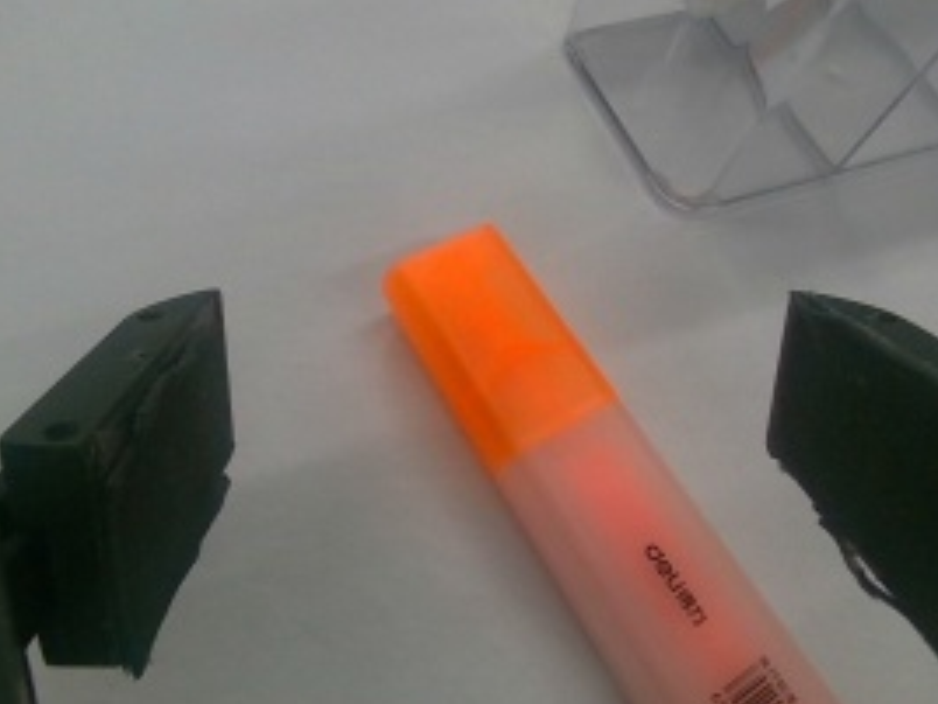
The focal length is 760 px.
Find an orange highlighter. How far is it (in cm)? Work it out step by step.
Pixel: (575, 467)
Edge pixels: (547, 564), (670, 476)
Span in the image = √((670 − 547)² + (564 − 476)²) = 151 px
Real span ≈ 2.3 cm
Distance = focal length × real span ÷ span in the image = 760 × 2.3 ÷ 151 = 11.6 cm
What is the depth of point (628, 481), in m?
0.116
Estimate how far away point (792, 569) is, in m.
0.126
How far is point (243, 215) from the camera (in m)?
0.151
